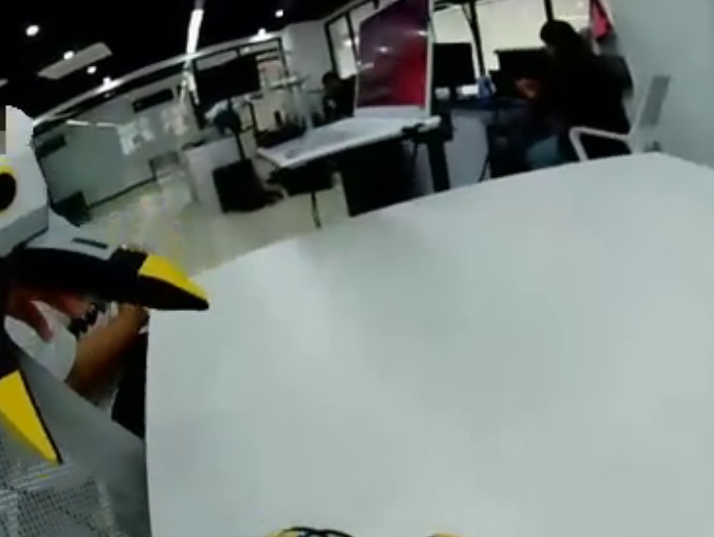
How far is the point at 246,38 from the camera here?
420.6 centimetres

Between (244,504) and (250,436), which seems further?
(250,436)

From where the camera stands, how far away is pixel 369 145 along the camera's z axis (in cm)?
62.0

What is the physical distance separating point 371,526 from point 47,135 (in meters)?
5.31

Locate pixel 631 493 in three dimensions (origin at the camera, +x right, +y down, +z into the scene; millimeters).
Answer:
(148, 114, 160)

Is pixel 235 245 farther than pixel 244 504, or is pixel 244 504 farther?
pixel 235 245

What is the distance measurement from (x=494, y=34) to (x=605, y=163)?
2835mm

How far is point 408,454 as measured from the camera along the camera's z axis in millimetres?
221

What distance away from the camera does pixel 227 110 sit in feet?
10.13

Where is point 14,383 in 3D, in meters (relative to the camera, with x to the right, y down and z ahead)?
(-0.162, 0.046, 0.139)

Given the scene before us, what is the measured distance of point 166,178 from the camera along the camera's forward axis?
4.24 m

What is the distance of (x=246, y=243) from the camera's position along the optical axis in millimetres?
2587

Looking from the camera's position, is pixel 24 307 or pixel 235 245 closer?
pixel 24 307

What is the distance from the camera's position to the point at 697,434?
0.576 feet

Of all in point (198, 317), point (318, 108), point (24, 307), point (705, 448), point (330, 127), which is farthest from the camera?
point (318, 108)

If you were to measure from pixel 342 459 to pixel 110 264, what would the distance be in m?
0.18

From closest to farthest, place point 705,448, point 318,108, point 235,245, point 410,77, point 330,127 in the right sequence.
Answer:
point 705,448
point 410,77
point 330,127
point 235,245
point 318,108

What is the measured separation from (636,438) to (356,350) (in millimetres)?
216

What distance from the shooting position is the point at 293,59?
4.40 meters

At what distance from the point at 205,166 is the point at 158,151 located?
61.08 inches

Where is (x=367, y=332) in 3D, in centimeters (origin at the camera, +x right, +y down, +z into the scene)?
(0.9, 5.3, 33.7)

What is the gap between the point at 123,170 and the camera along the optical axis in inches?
163.21

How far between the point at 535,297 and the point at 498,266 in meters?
0.07
